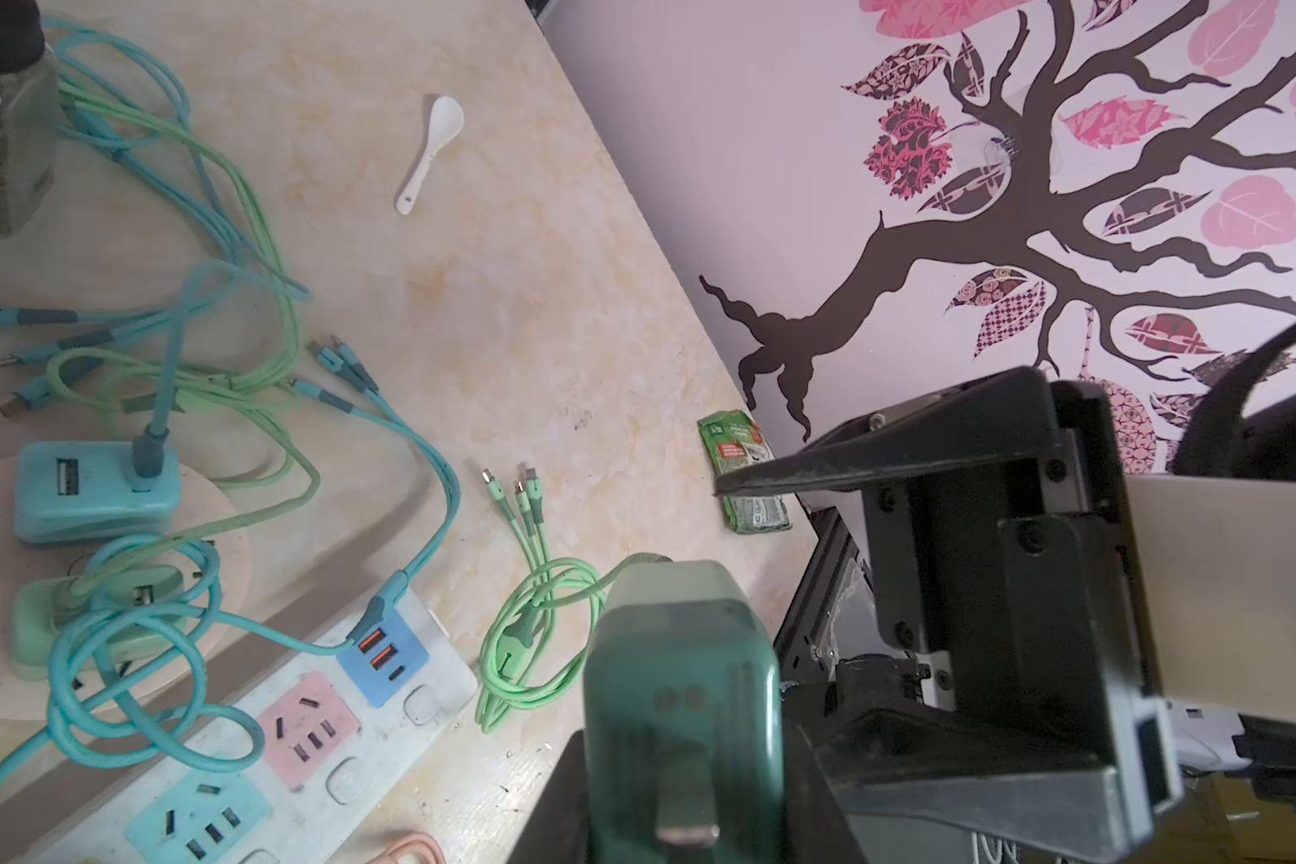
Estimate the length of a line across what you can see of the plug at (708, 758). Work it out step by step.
True size ~ 2.6 cm
Endpoints: (585, 763), (783, 756)
Size in pixels = sqrt((783 - 585)**2 + (763 - 756)**2) = 198 px
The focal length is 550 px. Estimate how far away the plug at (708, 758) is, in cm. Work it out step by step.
Depth = focal length * true size / size in pixels = 550 * 2.6 / 198 = 7.2 cm
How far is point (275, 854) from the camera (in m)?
0.228
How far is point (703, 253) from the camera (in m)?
0.719
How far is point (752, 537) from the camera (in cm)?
61.4
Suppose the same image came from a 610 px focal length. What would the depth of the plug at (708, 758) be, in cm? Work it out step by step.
Depth = focal length * true size / size in pixels = 610 * 2.6 / 198 = 8.0 cm
